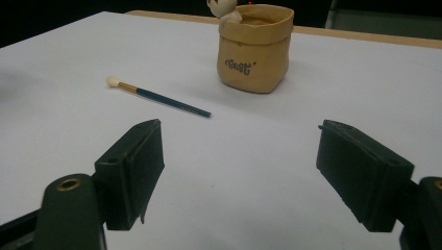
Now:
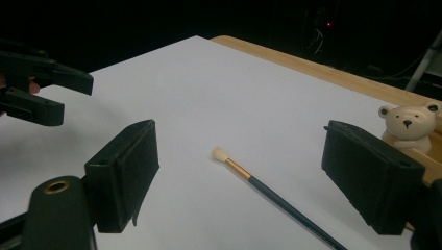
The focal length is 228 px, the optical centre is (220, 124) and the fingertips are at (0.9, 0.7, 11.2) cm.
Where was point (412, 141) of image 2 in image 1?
[226, 14]
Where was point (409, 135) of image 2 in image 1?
[221, 10]
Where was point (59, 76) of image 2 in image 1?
out of view
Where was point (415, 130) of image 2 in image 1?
[223, 4]
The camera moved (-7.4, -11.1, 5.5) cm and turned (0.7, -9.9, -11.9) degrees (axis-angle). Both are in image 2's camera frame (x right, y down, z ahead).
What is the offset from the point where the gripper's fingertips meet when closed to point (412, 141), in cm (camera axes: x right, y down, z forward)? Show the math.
Match in image 1: (226, 14)
Lens distortion: small
Corrected for the turn = (226, 14) rotated by (-0.7, 9.9, 11.9) degrees = (289, 22)
Disparity in x = 289 - 412 = -123 px
Pixels from centre = 289 - 220 = 69 px
Depth = (focal length * move right - pixels from centre * move ahead) / disparity = (228 * (-7.4) - 69 * 5.5) / (-123) = (-1687.2 - 379.5) / (-123) = -2066.7 / (-123) = 16.8 cm
Right of the camera: about 14.3 cm
Down from the camera: about 1.2 cm
From the fingertips = (right, down, depth) - fingertips = (14.3, 1.2, 16.8) - (0.9, 0.7, 11.2) = (13.4, 0.5, 5.6) cm
Would the fingertips close on that exact spot? no
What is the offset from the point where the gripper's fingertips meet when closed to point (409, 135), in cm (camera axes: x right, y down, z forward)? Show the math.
Match in image 1: (221, 10)
Lens distortion: small
Corrected for the turn = (221, 10) rotated by (-0.7, 9.9, 11.9) degrees = (284, 17)
Disparity in x = 284 - 409 = -125 px
Pixels from centre = 284 - 220 = 64 px
Depth = (focal length * move right - pixels from centre * move ahead) / disparity = (228 * (-7.4) - 64 * 5.5) / (-125) = (-1687.2 - 352) / (-125) = -2039.2 / (-125) = 16.3 cm
Right of the camera: about 13.7 cm
Down from the camera: about 0.8 cm
From the fingertips = (right, down, depth) - fingertips = (13.7, 0.8, 16.3) - (0.9, 0.7, 11.2) = (12.8, 0.1, 5.1) cm
Would the fingertips close on that exact spot? no
